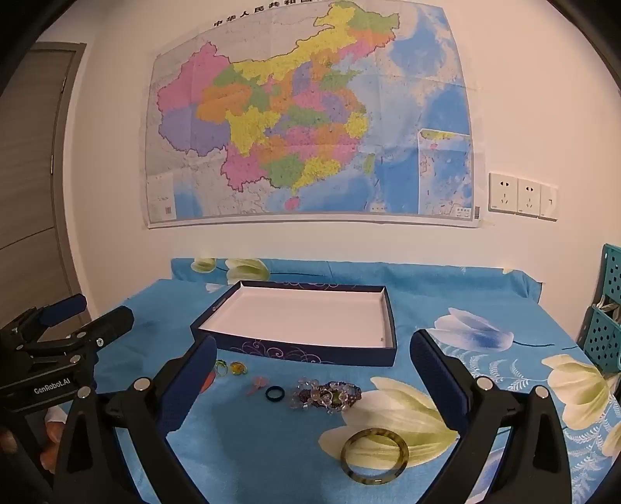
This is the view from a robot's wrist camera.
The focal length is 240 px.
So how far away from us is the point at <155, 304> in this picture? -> 44.0 cm from the camera.
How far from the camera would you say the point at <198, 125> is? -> Roughly 49.5 cm.
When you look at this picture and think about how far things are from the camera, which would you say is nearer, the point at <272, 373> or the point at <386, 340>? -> The point at <272, 373>, it seems.
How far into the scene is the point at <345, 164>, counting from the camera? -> Roughly 46.4 cm.
